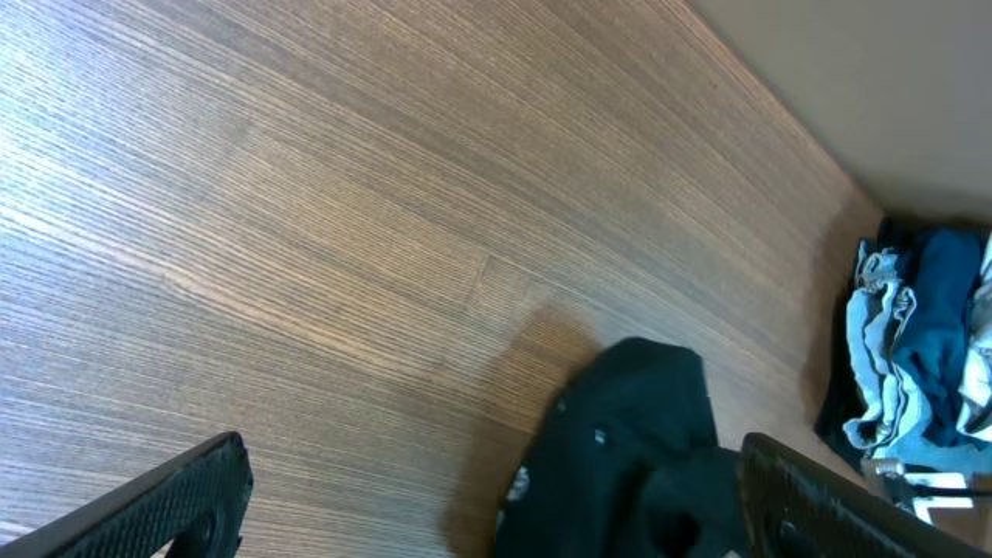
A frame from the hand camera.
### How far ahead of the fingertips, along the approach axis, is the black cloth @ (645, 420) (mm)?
That'd be 199 mm.

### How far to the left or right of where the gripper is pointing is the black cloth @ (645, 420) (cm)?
10.3 cm right, more or less.

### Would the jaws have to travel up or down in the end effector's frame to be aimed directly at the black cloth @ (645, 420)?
You'd move down.

